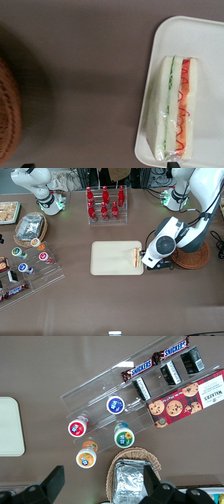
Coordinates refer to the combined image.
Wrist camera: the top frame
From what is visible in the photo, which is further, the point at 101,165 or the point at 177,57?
the point at 101,165

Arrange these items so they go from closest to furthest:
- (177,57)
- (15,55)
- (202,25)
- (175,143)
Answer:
(175,143) < (202,25) < (177,57) < (15,55)

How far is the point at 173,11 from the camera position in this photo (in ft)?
1.00

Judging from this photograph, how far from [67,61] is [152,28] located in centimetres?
14.1

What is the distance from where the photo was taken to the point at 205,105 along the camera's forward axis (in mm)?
348

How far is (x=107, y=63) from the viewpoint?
35.2 cm

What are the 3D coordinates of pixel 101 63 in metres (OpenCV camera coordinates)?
(-0.016, -0.032, 0.353)

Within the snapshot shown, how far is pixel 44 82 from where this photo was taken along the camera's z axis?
0.38 m

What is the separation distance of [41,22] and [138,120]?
0.22 m

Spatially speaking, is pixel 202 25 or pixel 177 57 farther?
pixel 177 57

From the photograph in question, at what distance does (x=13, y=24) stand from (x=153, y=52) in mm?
216

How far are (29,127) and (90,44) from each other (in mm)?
202

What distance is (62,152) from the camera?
0.44 meters

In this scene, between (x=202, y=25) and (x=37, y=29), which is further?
(x=37, y=29)

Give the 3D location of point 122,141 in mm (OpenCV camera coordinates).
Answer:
(19, 106, 406)

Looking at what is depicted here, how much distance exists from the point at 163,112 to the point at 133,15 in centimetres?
14.2

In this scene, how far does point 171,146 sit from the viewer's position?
0.910ft

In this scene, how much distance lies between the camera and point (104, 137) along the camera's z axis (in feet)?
1.34

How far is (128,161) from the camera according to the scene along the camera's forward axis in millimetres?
421

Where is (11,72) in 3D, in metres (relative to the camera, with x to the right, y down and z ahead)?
(-0.151, -0.017, 0.351)

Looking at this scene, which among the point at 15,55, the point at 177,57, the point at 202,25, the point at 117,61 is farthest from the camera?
the point at 15,55

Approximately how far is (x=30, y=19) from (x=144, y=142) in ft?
0.89

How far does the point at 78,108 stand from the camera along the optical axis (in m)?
0.39
